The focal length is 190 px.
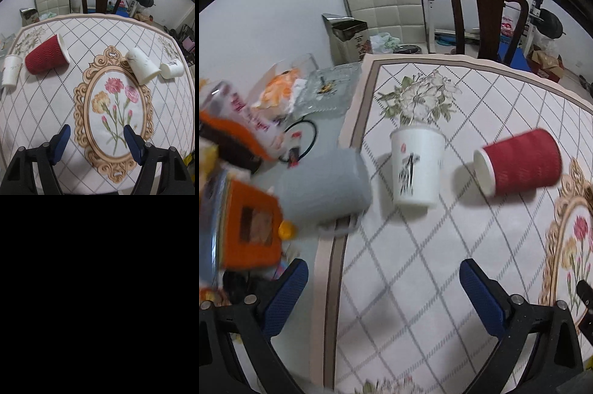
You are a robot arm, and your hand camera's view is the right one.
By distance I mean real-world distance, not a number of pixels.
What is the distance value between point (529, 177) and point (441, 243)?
0.142m

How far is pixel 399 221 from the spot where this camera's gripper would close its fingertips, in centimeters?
11.8

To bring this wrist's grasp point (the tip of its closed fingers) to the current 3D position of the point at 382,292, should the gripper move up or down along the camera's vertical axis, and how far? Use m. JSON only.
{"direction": "down", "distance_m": 0.084}

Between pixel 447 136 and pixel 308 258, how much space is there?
0.284 m

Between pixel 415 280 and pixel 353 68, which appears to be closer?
pixel 415 280

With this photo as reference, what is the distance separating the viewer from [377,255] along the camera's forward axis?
23.6cm

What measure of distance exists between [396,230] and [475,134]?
0.194 m

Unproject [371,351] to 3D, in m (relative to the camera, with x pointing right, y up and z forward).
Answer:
(-0.030, -0.219, 0.197)

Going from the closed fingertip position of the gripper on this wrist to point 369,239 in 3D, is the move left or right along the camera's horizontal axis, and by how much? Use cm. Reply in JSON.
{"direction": "left", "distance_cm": 2.5}

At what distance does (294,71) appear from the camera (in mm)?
317

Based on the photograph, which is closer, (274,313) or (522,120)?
(274,313)

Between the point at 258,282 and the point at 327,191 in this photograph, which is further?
the point at 258,282

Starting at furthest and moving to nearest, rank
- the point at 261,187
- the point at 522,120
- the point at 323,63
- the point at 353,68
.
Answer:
the point at 323,63 → the point at 353,68 → the point at 261,187 → the point at 522,120

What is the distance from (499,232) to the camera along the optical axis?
22.5 cm

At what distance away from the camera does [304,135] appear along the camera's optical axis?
314 millimetres

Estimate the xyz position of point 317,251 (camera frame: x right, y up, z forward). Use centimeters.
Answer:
(-11.4, -8.0, 24.6)

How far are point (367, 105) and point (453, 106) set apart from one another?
153 millimetres

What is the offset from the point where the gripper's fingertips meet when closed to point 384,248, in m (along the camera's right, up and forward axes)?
(-0.005, -0.027, 0.109)

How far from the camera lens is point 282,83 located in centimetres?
30.5

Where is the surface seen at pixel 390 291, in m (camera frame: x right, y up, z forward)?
(-0.006, -0.123, 0.221)

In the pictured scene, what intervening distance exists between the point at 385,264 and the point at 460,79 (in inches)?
14.24

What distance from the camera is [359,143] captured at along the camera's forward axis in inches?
11.16

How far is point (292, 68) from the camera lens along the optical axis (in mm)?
316

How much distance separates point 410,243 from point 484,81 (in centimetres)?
34.7

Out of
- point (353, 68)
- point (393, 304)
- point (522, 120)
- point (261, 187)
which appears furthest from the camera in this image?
point (353, 68)

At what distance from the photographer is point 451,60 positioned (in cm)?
32.2

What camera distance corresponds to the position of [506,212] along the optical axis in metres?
0.231
